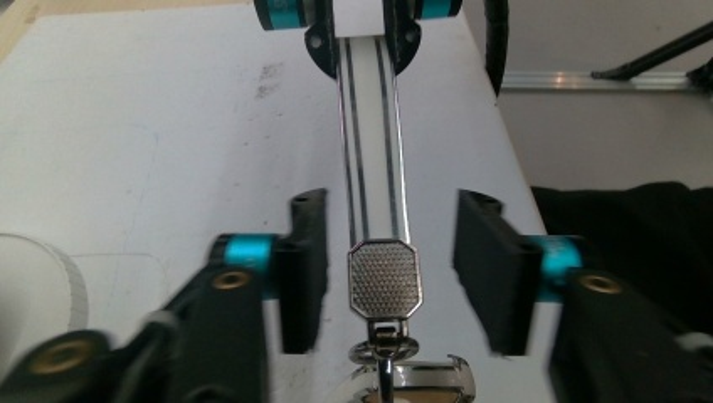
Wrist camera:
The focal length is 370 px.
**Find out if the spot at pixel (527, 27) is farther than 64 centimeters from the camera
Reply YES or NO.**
YES

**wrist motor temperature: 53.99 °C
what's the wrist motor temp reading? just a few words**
53.99 °C

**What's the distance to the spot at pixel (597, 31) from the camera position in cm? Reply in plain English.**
The depth is 127.4 centimeters.

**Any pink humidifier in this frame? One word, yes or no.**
No

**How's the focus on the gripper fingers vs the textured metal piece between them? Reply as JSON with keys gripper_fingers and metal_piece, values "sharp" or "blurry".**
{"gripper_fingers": "blurry", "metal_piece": "sharp"}

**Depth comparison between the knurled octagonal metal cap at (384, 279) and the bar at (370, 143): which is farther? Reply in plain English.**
The bar is further away.

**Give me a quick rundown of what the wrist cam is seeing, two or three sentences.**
Two black gripper fingers with teal accents sit on either side of a long white strip with dark stripes and shiny edges. The strip ends in a textured metal piece with a clasp-like metal fitting below it. It's all over a white work surface with a few smudges, and there's dark fabric off to the right.

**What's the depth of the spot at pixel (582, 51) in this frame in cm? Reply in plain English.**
That's 122.2 centimeters.

